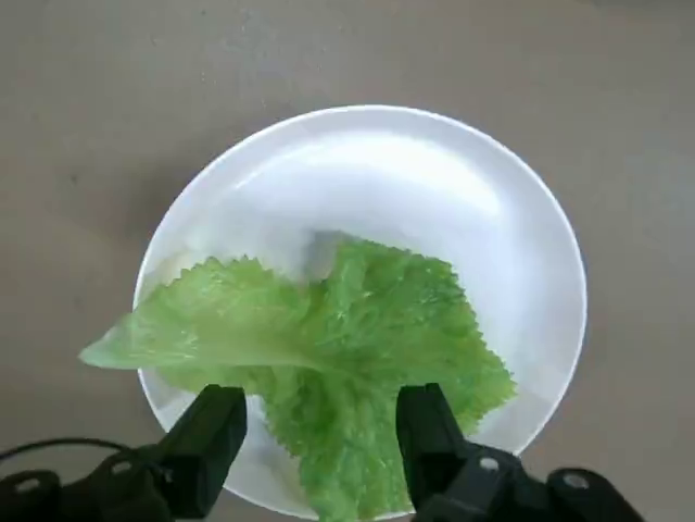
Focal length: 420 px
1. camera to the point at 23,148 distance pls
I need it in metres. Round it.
0.15 m
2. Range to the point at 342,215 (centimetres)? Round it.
17 cm
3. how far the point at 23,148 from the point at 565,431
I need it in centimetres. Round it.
27 cm
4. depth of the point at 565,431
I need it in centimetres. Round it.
22 cm
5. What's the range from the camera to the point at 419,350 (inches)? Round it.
7 in
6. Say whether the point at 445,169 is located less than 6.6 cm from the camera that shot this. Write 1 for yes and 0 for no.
0
